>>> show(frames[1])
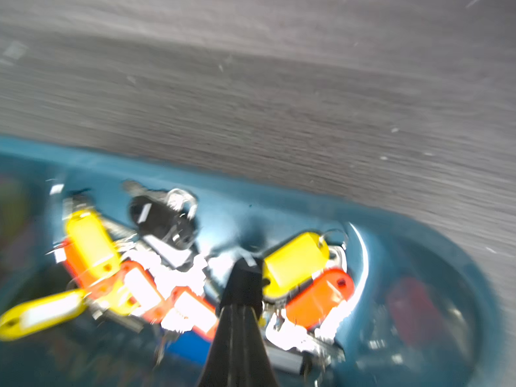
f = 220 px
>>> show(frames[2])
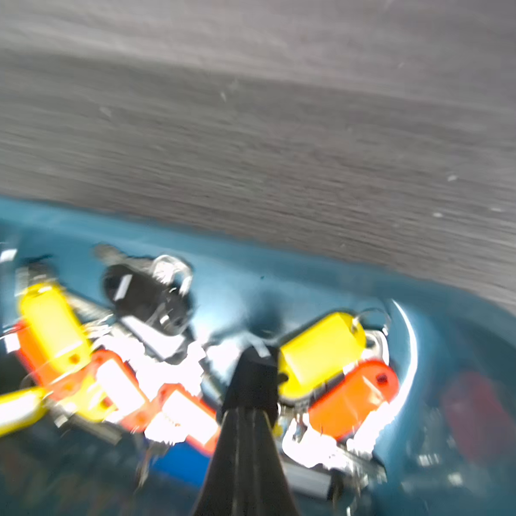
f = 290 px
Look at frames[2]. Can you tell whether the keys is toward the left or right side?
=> Left
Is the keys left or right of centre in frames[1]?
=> Left
